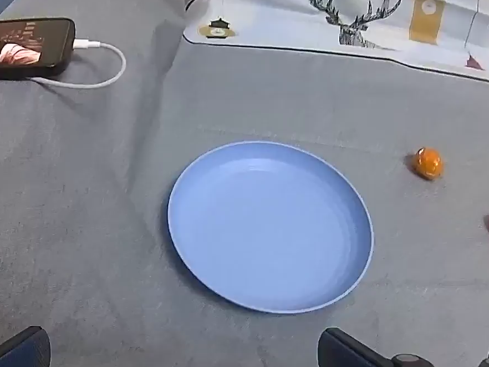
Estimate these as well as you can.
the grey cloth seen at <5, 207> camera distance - 252mm.
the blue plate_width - 201mm.
